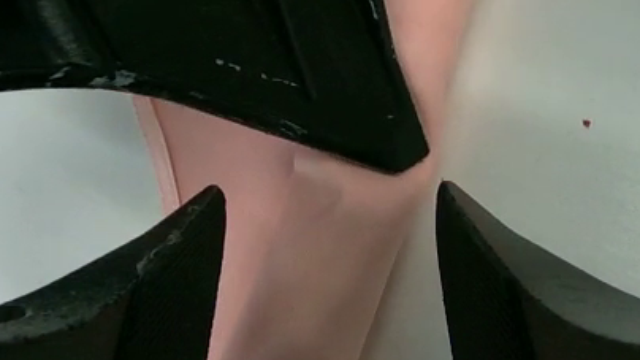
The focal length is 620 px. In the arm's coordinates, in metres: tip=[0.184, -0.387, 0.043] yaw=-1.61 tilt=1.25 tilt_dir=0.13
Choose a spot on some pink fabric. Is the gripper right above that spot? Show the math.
Pink fabric: pixel (317, 224)
Where the gripper would land: (348, 206)
Offset right in the picture ≈ -0.010 m
Offset up in the picture ≈ -0.003 m
Picture right, in the arm's axes = (cos(yaw), sin(yaw)) = (cos(-1.61), sin(-1.61)) = (-0.039, -0.999)
Picture up, in the arm's axes = (-sin(yaw), cos(yaw)) = (0.999, -0.039)
Move = offset right × picture right + offset up × picture up = -0.010 × (-0.039, -0.999) + (-0.003) × (0.999, -0.039) = (-0.003, 0.010) m
New position = tip + move = (0.184, -0.387) + (-0.003, 0.010) = (0.181, -0.377) m
Length of the move = √((-0.003)² + 0.010²) = 0.010 m
Lined up (within 0.02 m)? 0.010 < 0.02, so yes
